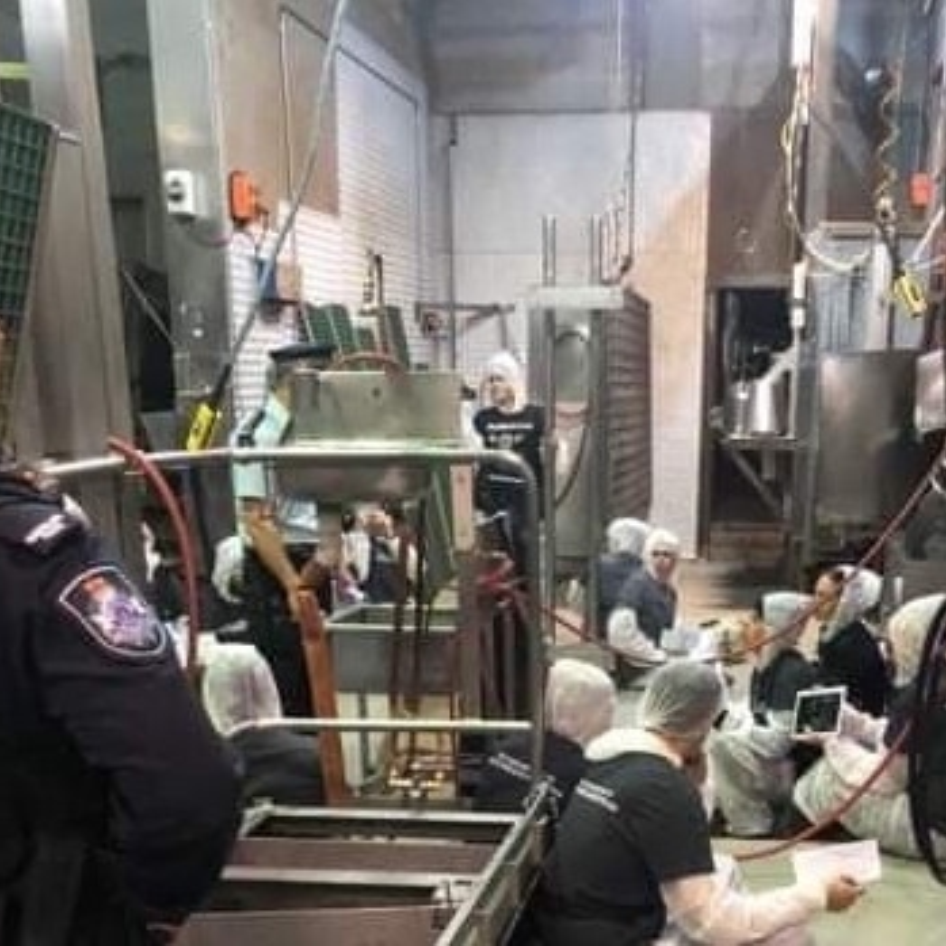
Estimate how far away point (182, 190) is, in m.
4.461
